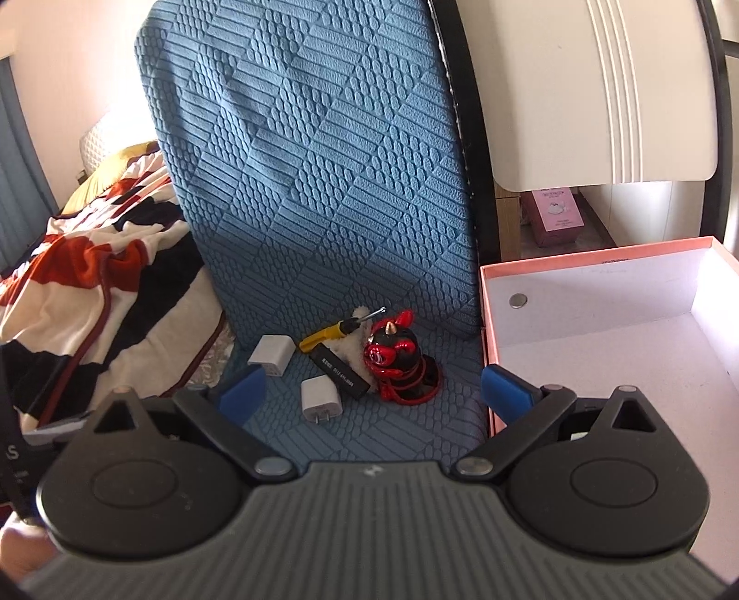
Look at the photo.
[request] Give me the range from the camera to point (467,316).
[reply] 15 in
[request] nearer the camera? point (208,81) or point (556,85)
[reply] Point (556,85)
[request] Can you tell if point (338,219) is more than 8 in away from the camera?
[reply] Yes
